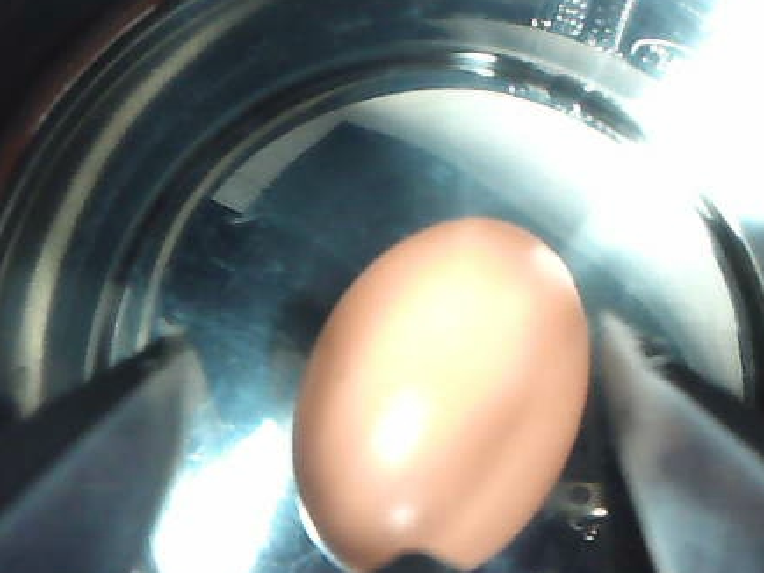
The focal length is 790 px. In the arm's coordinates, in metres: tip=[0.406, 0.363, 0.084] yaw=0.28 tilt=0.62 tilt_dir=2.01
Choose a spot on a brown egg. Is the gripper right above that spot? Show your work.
Brown egg: at (445, 392)
Spot straight below the gripper: (403, 351)
Error right in the picture ≈ 0.009 m
Error up in the picture ≈ -0.007 m
Picture right, in the arm's axes = (cos(yaw), sin(yaw)) = (cos(0.28), sin(0.28)) = (0.961, 0.276)
Picture up, in the arm's axes = (-sin(yaw), cos(yaw)) = (-0.276, 0.961)
Move = error right × picture right + error up × picture up = 0.009 × (0.961, 0.276) + (-0.007) × (-0.276, 0.961) = (0.011, -0.004) m
Target = tip + move = (0.406, 0.363) + (0.011, -0.004) = (0.417, 0.359) m
Distance to move = √(0.011² + (-0.004)²) = 0.012 m
Lined up (within 0.02 m)? 0.012 < 0.02, so yes
